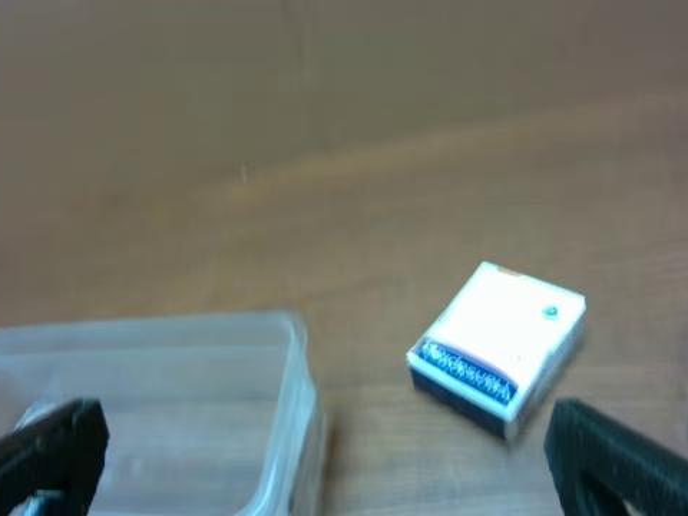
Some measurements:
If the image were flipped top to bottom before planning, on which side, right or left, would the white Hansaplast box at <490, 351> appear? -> right
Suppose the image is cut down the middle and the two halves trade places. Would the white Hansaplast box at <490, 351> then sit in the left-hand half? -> yes
